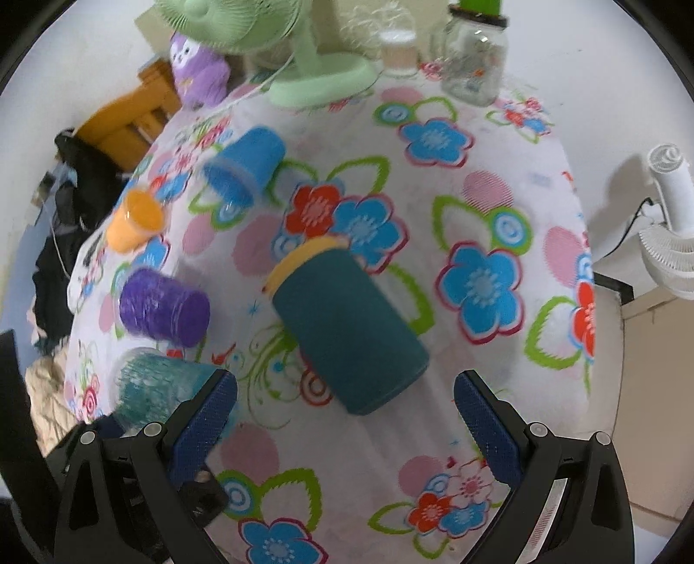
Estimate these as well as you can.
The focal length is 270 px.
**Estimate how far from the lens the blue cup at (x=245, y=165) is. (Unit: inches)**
Around 8.0 in.

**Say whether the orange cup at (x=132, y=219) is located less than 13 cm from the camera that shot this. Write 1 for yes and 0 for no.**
0

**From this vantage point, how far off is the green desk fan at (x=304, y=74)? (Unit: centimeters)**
It's 29.6 cm away.

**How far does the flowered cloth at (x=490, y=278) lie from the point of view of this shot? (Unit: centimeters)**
It's about 19.6 cm away.

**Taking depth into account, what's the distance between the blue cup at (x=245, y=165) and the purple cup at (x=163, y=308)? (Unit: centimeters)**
That's roughly 14.1 cm.

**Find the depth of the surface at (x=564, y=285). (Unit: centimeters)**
That's 18.0 cm.

